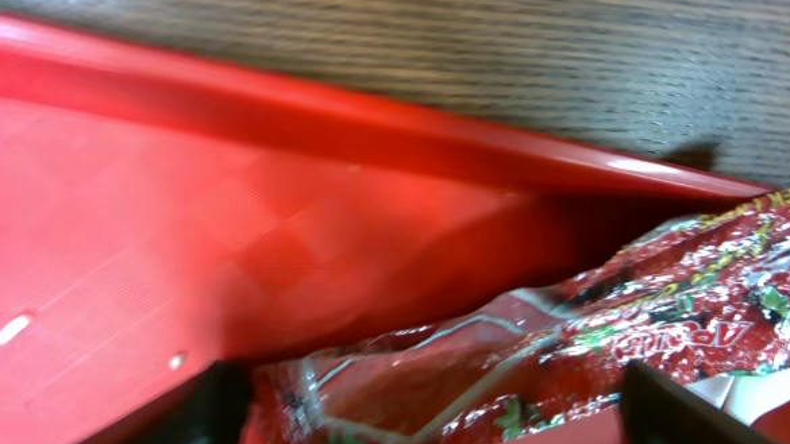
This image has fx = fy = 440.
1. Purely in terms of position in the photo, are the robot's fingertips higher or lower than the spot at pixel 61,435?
Higher
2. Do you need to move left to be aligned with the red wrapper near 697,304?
No
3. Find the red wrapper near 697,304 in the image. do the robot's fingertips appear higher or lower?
Lower
